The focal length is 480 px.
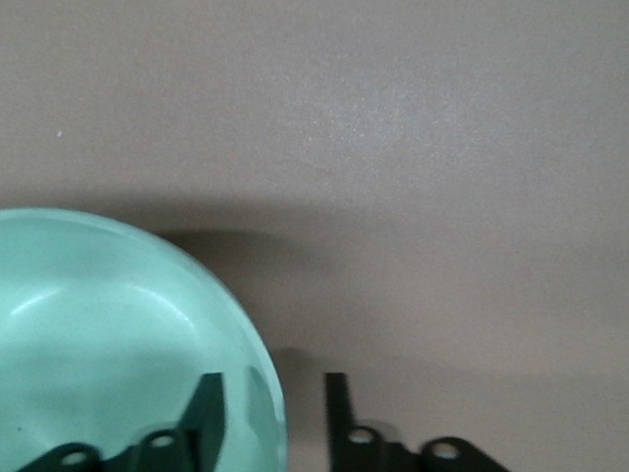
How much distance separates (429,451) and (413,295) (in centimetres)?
8.0

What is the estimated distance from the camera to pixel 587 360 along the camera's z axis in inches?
7.58

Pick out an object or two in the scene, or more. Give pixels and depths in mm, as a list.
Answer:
- bowl (56, 347): 178 mm

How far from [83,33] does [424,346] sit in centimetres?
17.2

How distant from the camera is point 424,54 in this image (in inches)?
6.91

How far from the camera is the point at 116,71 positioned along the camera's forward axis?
17.0cm

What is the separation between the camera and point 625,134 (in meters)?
0.183

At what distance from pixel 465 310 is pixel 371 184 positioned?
6.1 cm

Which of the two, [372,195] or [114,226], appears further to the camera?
[372,195]

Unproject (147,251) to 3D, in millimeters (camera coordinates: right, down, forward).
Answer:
(-57, 5, 162)

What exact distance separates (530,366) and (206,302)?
0.423 ft

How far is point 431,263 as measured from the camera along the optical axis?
18.4 cm

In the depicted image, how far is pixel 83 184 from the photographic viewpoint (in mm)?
174

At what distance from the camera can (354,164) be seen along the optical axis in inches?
7.03

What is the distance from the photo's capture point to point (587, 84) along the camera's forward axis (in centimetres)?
18.0

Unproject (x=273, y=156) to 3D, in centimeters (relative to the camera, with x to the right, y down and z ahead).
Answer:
(-1.5, -3.0, 17.6)

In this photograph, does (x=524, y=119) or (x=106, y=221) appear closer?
(x=106, y=221)
